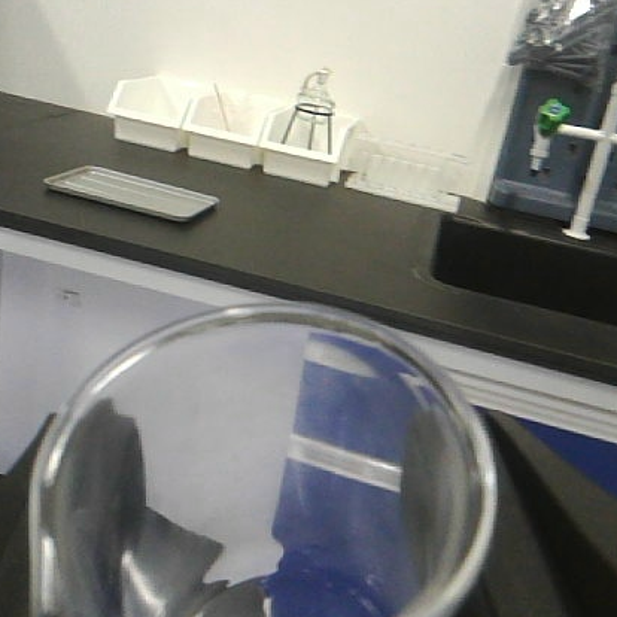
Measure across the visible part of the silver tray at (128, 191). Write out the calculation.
Real size ~ 24.5 cm
Edge pixels: (59, 174), (205, 210)
Apparent size = sqrt((205 - 59)**2 + (210 - 174)**2) = 150 px
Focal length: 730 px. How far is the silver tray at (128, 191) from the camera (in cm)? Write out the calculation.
Distance from the camera = focal length * real size / apparent size = 730 * 24.5 / 150 = 119.2 cm
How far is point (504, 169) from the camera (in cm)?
152.5
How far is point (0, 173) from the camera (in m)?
1.156
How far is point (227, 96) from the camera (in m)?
1.608
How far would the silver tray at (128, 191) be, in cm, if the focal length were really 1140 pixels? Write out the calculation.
Distance from the camera = focal length * real size / apparent size = 1140 * 24.5 / 150 = 186.2 cm
